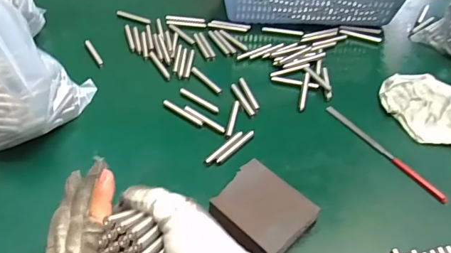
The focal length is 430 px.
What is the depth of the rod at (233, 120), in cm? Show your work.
Opposite edges: (237, 100), (227, 137)
Actual size ≈ 4.4 cm
Apparent size = √((237 − 227)² + (137 − 100)²) = 38 px
Depth = focal length × actual size ÷ apparent size = 430 × 4.4 ÷ 38 = 49.8 cm
